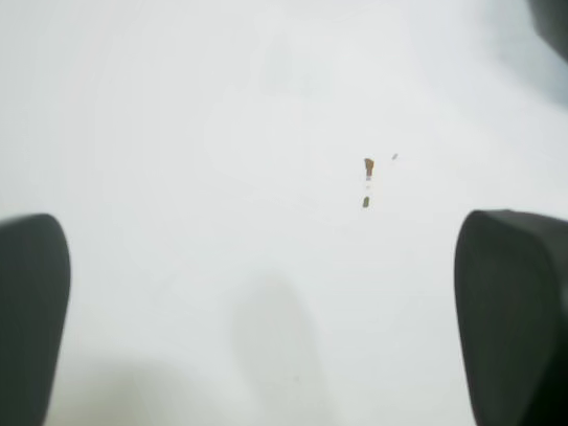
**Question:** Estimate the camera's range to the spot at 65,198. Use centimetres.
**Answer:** 26 cm

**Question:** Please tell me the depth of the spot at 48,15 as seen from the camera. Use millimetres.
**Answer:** 335 mm

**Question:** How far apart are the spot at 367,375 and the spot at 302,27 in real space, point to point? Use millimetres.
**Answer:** 173 mm

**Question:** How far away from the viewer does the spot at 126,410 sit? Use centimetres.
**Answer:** 20 cm

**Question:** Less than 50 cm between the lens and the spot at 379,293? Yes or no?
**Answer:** yes

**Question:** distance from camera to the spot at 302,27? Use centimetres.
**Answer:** 29 cm

